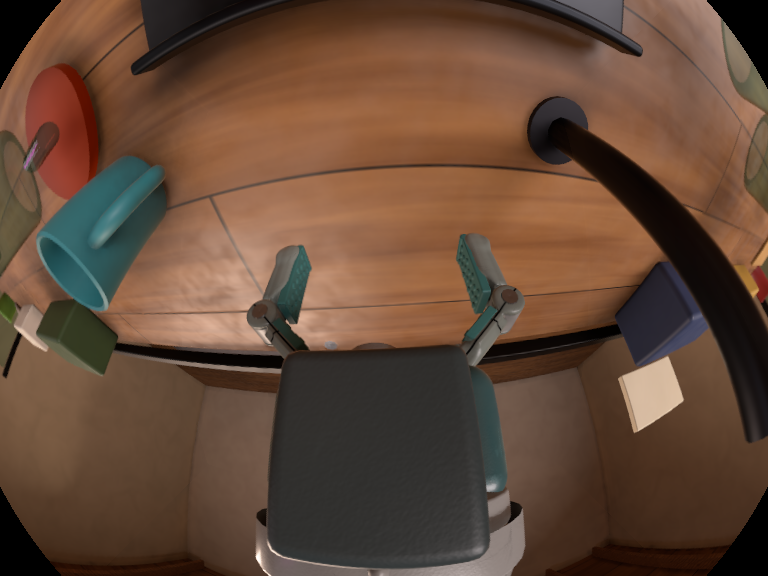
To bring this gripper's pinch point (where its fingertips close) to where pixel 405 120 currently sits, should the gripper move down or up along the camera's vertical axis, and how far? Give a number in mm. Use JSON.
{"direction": "up", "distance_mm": 68}

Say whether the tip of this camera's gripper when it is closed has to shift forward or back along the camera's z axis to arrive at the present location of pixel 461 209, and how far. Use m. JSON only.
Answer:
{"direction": "forward", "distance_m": 0.039}

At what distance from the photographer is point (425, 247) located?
0.601 feet

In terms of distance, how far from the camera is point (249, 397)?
351.3 centimetres

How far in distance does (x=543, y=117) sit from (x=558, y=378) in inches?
178.31

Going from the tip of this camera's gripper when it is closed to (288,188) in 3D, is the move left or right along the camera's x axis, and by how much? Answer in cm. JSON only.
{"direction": "left", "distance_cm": 5.7}

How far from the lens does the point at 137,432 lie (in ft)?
6.173

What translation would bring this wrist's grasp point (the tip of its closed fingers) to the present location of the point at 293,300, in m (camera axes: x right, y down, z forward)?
(-0.036, 0.023, -0.018)

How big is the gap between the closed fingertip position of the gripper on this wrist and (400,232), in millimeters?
58

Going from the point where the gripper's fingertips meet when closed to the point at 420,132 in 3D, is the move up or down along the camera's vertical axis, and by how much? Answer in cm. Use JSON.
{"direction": "up", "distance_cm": 6.4}

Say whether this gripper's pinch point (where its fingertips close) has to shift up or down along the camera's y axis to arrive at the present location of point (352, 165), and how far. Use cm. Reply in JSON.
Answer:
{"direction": "up", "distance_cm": 5.1}

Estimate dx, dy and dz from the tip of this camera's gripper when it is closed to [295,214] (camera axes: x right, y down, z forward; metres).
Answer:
(-0.056, -0.030, 0.039)

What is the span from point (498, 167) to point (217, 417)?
4.704 metres

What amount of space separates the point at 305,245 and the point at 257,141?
81mm

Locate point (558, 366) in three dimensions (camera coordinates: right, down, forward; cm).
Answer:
(266.6, 119.9, 323.9)

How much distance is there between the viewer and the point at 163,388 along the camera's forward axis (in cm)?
259.5

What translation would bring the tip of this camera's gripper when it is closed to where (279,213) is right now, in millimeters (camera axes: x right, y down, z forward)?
(-67, -31, 37)

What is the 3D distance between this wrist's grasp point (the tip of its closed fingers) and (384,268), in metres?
0.080

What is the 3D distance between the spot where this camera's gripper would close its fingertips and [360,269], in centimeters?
8.2

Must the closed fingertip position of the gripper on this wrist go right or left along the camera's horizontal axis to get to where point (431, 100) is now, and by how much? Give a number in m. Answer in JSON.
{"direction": "right", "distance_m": 0.025}
